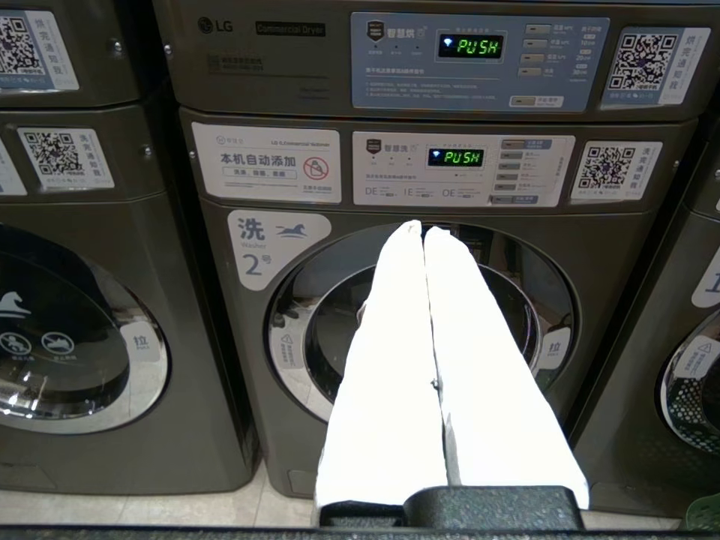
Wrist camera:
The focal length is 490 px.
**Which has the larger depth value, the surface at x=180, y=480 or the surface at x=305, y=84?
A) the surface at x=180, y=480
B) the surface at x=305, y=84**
A)

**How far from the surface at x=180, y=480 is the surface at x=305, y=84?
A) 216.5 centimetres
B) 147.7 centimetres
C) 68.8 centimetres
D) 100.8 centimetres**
D)

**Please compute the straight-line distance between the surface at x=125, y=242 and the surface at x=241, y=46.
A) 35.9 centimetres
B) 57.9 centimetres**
A)

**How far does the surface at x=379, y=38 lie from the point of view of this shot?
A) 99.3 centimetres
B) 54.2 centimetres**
B)

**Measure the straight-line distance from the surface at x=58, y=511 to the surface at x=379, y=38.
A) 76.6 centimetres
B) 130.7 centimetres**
B)

